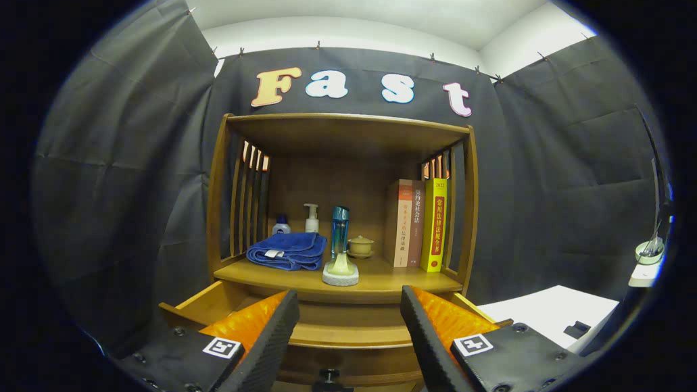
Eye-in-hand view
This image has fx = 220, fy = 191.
Q: Could you check if the wooden cabinet @ (296, 182) is closer to the camera than 500 mm? Answer in JSON.
A: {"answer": false}
Q: Give me the difference in range between the point at (229, 80) and the countertop @ (381, 282), the first being farther. (in mm) Answer in JSON.
A: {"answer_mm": 755}
Q: Between the drawer @ (341, 331) and the folded blue towel @ (288, 250), which is at greater depth? Answer in JSON.
A: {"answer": "folded blue towel"}
Q: The point at (360, 226) — depth? (in mm) Answer in JSON.
A: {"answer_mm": 835}
Q: Depth estimate for the point at (243, 188), please. (in mm) Answer in JSON.
A: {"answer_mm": 612}
Q: Compared with the point at (466, 203), is the point at (203, 120) closer to the camera? Answer in JSON.
A: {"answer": false}
Q: What's the straight distance from the drawer @ (341, 331) over to the point at (437, 207)? (in mm) Answer in JSON.
A: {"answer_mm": 446}
Q: Give me the depth of the point at (426, 253). (in mm) Answer in JSON.
A: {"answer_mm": 586}
